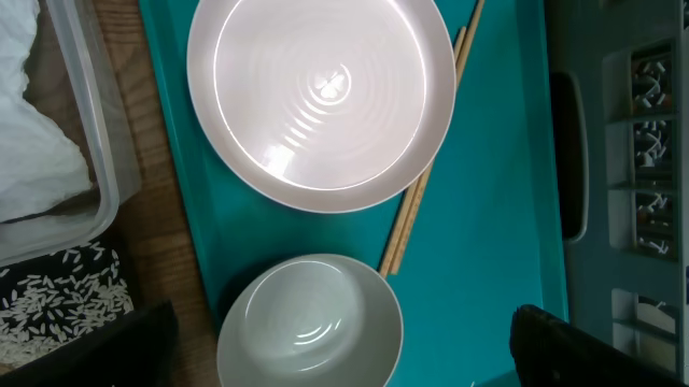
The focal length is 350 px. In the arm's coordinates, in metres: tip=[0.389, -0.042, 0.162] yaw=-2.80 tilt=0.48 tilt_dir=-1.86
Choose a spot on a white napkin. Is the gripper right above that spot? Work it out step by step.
White napkin: pixel (44, 170)
Going straight down, the gripper lands at: (276, 223)
Error right in the image ≈ -0.136 m
Error up in the image ≈ 0.038 m
Image right, in the arm's axes = (cos(yaw), sin(yaw)) = (cos(-2.80), sin(-2.80)) = (-0.942, -0.335)
Image up, in the arm's axes = (-sin(yaw), cos(yaw)) = (0.335, -0.942)
Move = error right · image right + error up · image up = -0.136 · (-0.942, -0.335) + 0.038 · (0.335, -0.942) = (0.141, 0.010) m
Target = tip + move = (0.389, -0.042) + (0.141, 0.010) = (0.530, -0.032) m
Length of the move = √(0.141² + 0.010²) = 0.141 m
Lined up (within 0.02 m)? 0.141 ≥ 0.02, so no
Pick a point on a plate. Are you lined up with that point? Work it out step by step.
Plate: pixel (321, 74)
Going straight down, the gripper lands at: (276, 223)
Error right in the image ≈ 0.032 m
Error up in the image ≈ 0.108 m
Image right, in the arm's axes = (cos(yaw), sin(yaw)) = (cos(-2.80), sin(-2.80)) = (-0.942, -0.335)
Image up, in the arm's axes = (-sin(yaw), cos(yaw)) = (0.335, -0.942)
Move = error right · image right + error up · image up = 0.032 · (-0.942, -0.335) + 0.108 · (0.335, -0.942) = (0.006, -0.112) m
Target = tip + move = (0.389, -0.042) + (0.006, -0.112) = (0.395, -0.154) m
Length of the move = √(0.006² + (-0.112)²) = 0.112 m
Lined up (within 0.02 m)? 0.112 ≥ 0.02, so no
